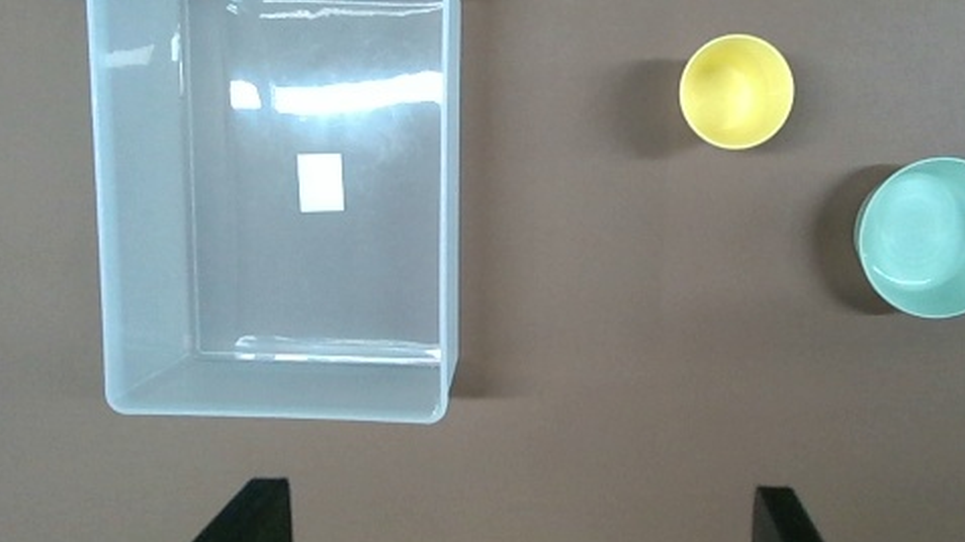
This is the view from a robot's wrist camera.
A vertical line starts at the photo's centre and slides sideways. To reach a side edge without ever crossing the yellow cup, which way should it slide, right or left?
(a) left
(b) right
a
Starting at the middle of the photo, does the path to the yellow cup head towards or away from the right border?
(a) towards
(b) away from
a
